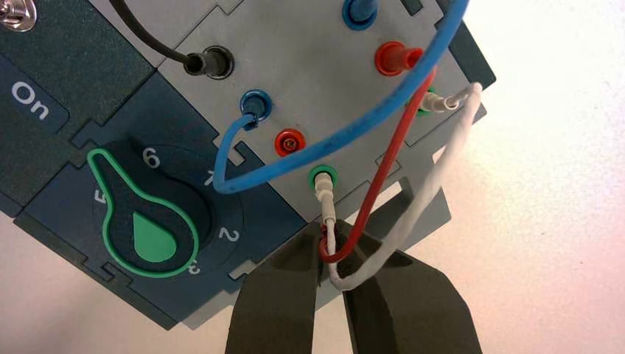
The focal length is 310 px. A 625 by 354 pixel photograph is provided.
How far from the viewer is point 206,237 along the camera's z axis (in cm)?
15.5

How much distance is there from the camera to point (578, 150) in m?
0.243

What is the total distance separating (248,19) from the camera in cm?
12.5

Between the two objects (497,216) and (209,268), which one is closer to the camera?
(209,268)

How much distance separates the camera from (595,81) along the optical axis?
0.732ft

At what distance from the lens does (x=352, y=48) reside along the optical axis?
0.130m

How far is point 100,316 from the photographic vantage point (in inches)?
11.43

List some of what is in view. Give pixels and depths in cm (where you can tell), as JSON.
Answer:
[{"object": "empty red socket", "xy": [290, 142], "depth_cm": 14.4}, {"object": "white wire", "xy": [442, 169]}, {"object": "green knob", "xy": [141, 222], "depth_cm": 13.3}, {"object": "red wire", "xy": [384, 166]}]

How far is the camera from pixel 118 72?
0.131m

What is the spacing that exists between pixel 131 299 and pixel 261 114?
0.129m

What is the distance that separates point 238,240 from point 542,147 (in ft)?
0.777

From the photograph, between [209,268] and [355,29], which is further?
[209,268]

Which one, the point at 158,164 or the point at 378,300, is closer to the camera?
the point at 378,300

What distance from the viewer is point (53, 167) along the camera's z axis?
14.5 cm

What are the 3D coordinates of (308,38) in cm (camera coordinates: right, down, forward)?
(-0.1, -5.6, 12.8)

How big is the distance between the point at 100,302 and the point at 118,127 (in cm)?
22.6

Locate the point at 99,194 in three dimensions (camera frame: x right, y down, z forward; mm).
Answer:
(-102, 9, 150)

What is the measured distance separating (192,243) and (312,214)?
58 mm
